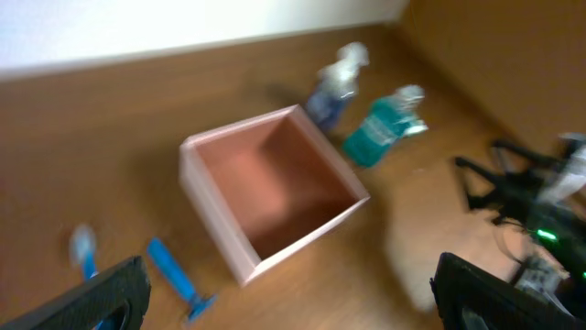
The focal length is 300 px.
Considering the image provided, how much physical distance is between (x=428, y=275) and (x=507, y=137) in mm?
563

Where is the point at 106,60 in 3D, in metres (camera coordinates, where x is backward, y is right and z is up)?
(-0.550, -0.349, 0.196)

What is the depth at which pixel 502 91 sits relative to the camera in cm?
83.6

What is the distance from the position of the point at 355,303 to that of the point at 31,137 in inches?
20.90

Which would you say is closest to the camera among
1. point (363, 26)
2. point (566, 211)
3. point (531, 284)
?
point (566, 211)

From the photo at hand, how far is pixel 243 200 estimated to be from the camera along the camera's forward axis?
1.552 feet

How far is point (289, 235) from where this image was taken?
46.2 cm

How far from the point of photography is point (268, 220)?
0.466 meters

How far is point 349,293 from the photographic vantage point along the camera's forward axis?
442mm

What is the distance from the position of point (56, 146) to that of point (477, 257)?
73.3cm

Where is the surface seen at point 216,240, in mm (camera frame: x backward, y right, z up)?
(-424, -110, -107)

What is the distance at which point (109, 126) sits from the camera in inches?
18.66

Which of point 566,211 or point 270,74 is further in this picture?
point 270,74

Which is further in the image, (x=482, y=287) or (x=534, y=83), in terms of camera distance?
(x=534, y=83)

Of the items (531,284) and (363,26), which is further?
(363,26)

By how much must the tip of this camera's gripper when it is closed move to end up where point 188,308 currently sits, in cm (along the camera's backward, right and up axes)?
(-27.1, -13.0, -14.3)

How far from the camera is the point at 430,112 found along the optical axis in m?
0.781

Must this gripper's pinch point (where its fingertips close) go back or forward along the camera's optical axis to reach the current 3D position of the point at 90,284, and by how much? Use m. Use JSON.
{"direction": "back", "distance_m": 0.023}

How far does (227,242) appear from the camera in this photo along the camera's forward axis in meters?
0.396

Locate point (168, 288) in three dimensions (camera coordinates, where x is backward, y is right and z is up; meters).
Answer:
(-0.372, -0.157, -0.154)

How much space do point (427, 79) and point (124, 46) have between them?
2.571 feet

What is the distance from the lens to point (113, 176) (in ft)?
1.413

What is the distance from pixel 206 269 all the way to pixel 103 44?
1.466 ft

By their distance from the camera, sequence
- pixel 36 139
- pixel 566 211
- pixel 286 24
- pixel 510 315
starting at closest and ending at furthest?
pixel 510 315
pixel 566 211
pixel 36 139
pixel 286 24

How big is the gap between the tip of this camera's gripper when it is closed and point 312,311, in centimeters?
35.9

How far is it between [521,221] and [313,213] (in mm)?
285

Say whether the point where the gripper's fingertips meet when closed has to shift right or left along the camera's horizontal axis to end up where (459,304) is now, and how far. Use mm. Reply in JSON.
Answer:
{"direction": "right", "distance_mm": 47}
